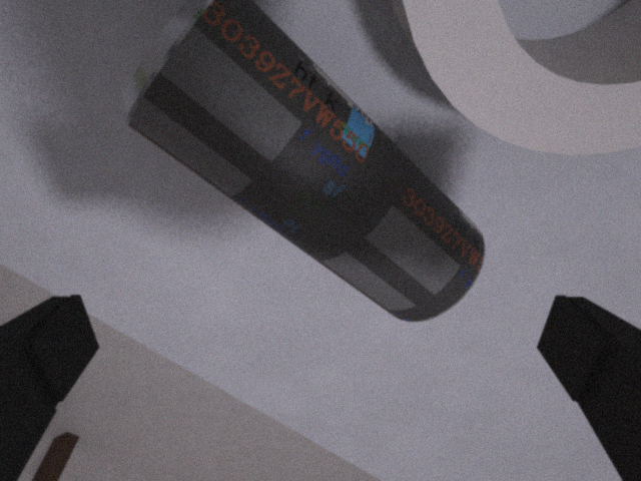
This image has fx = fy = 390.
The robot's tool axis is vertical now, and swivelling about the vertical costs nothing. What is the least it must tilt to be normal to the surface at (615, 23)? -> approx. 90°
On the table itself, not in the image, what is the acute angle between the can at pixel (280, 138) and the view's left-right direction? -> approx. 44°
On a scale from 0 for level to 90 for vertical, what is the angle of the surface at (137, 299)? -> approx. 0°
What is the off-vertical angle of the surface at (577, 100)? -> approx. 90°
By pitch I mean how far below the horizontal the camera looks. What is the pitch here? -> approx. 50°
